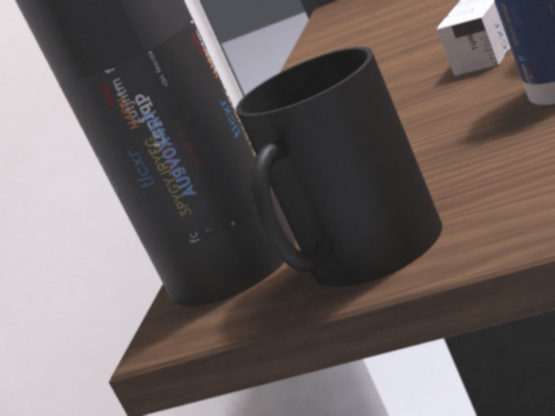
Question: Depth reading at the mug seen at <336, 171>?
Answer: 56.4 cm

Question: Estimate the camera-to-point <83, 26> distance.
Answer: 58.6 cm

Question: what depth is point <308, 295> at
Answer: 60.6 cm

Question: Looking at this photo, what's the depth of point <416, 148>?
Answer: 73.9 cm

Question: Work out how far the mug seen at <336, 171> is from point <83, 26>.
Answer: 16.0 cm

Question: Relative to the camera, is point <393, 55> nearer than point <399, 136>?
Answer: No

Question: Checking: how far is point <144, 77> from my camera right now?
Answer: 59.8 cm

